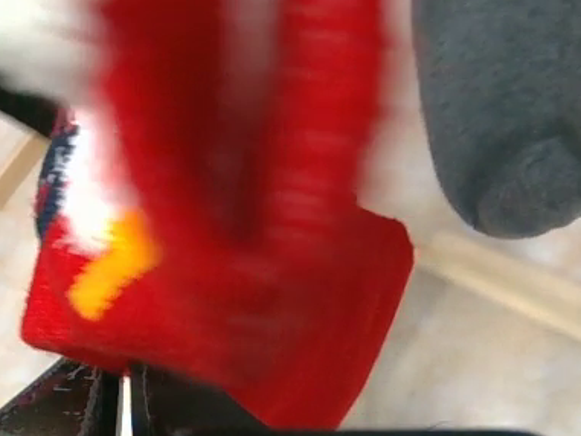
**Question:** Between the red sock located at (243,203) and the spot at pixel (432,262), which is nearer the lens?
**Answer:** The red sock located at (243,203), it seems.

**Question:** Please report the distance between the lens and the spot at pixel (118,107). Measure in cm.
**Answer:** Around 9.0 cm.

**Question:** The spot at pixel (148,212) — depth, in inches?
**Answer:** It's roughly 3.7 in from the lens.

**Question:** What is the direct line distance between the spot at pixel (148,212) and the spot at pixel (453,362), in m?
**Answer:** Straight line: 0.342 m.

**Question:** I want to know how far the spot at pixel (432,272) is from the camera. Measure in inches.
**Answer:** Looks like 17.2 in.

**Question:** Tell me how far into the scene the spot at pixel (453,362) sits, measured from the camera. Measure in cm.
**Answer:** The camera is 40.7 cm from the spot at pixel (453,362).

